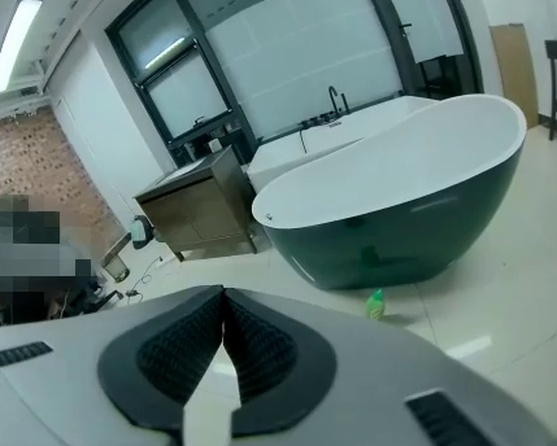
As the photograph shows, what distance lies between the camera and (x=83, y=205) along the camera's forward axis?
1754mm

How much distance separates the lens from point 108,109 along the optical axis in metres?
1.303

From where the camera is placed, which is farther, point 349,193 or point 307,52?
point 307,52

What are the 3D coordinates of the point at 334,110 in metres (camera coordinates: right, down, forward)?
(0.527, -0.950, 1.564)

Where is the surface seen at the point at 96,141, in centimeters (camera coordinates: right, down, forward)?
(-209.6, -91.2, 152.9)

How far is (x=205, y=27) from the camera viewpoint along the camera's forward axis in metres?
1.156

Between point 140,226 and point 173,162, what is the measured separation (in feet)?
3.053

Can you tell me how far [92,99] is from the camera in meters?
1.213

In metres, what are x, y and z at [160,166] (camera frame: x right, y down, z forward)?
(-1.207, -0.570, 1.715)

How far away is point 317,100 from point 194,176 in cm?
131.2

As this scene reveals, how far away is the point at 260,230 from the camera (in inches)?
64.80

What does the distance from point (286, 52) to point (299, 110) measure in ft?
1.755

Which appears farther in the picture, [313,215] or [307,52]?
[307,52]

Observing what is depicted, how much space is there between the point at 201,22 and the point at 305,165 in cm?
166.1

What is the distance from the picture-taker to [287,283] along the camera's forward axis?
1143 mm

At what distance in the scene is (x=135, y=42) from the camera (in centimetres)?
114.9

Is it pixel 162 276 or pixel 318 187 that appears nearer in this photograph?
pixel 318 187

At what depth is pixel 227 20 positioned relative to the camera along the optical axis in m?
1.127

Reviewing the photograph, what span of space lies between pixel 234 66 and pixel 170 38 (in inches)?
29.53

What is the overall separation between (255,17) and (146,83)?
1296 millimetres

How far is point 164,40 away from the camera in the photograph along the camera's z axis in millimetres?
1190
